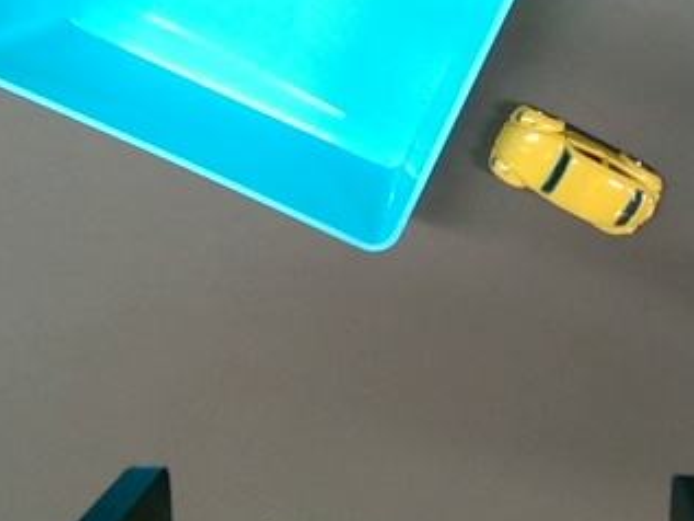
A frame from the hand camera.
Operator: check: width of the car at 576,171 < 10 centimeters? Write 1 for yes and 0 for no.
Robot: 1
Operator: camera to the car at 576,171 distance pls
Roughly is fine.
Robot: around 49 centimeters
Operator: If I'm looking through this camera, how far away is the bin at 195,128? Roughly is fine.
Robot: around 47 centimeters
